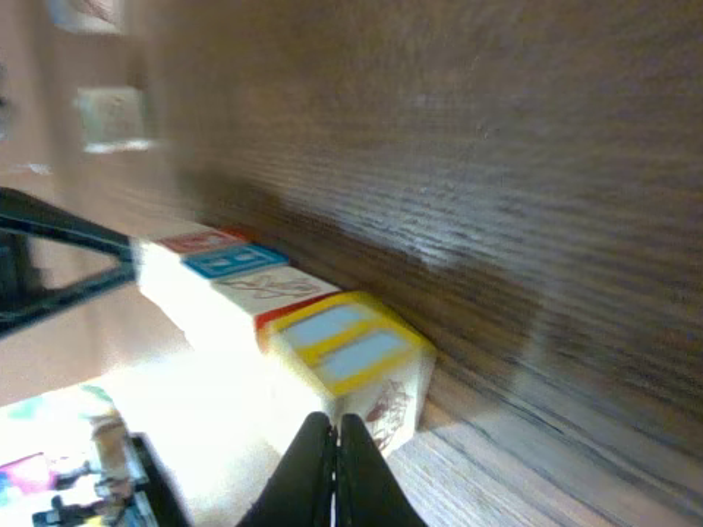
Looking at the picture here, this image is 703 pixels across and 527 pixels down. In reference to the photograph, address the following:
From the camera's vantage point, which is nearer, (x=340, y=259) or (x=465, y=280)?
(x=465, y=280)

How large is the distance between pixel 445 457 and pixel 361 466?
0.06 metres

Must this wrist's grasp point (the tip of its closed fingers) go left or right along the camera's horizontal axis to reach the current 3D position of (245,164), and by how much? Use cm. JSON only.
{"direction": "left", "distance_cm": 3.5}

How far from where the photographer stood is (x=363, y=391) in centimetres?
9.9

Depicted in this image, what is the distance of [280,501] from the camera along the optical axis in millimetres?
60

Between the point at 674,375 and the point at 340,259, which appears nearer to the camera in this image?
the point at 674,375

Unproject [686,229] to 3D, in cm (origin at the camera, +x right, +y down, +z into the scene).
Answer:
(4.6, -0.5, 6.7)

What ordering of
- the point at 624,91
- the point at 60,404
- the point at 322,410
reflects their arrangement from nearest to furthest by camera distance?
the point at 624,91 → the point at 322,410 → the point at 60,404

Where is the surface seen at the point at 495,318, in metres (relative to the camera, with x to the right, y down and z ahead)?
(0.029, 0.011, 0.097)

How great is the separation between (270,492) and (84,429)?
2.61 meters

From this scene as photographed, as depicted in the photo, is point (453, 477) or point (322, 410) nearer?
point (322, 410)

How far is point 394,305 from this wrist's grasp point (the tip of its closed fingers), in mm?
39

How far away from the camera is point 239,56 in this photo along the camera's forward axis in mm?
159

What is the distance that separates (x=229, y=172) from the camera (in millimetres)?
187

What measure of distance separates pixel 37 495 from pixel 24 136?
1.93 m

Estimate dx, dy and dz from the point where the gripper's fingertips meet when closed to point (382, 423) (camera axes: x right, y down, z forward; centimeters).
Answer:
(1.1, 0.2, 1.5)

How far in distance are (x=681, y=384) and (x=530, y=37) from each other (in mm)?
58

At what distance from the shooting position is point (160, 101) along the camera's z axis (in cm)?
23.7

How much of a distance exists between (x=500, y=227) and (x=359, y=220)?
0.143ft

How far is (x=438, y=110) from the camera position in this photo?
0.316 ft

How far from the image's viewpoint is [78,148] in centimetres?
49.8

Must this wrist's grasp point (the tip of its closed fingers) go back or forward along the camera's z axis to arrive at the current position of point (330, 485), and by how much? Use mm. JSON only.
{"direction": "back", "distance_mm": 20}

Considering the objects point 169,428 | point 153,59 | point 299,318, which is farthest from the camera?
point 169,428

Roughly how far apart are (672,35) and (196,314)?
13.6 centimetres

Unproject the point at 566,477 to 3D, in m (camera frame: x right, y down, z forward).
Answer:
(0.041, 0.041, 0.091)

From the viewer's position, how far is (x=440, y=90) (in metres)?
0.10

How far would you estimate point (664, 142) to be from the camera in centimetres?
6.6
